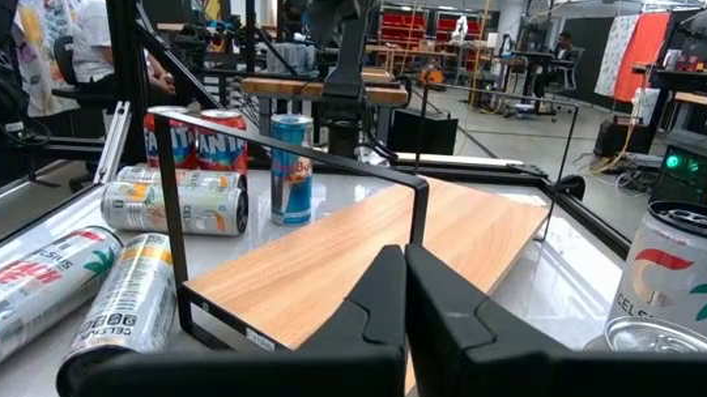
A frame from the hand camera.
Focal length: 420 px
The approach depth from the fingertips to the silver can at <213, 206> is about 35.6 centimeters.
The straight-line distance between the gripper tips and the slim can at <126, 325> is 23.6 centimeters.
Compared with the fingertips, the silver can at <213, 206> sits off to the side by 18.1 centimeters to the left.
